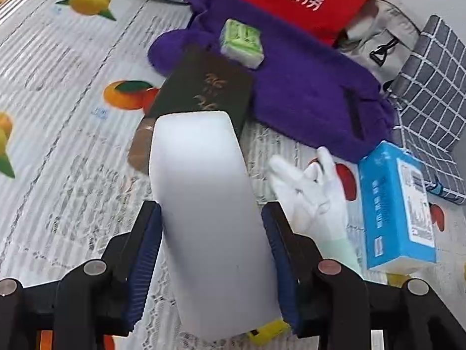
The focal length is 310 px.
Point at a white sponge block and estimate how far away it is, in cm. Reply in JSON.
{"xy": [220, 261], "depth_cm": 9.3}
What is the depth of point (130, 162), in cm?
26.0
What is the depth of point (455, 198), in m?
0.447
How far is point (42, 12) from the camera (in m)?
0.327
